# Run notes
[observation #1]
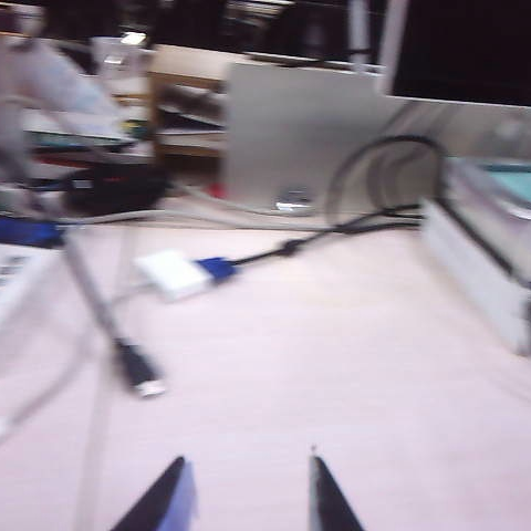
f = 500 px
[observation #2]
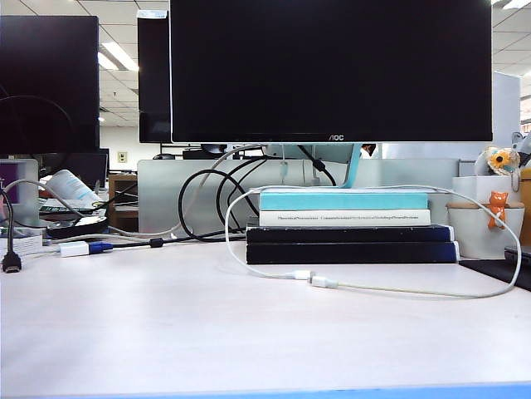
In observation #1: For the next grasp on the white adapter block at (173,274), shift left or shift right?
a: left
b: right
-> a
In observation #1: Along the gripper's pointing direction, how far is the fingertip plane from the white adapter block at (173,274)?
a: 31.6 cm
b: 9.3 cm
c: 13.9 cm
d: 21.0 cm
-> a
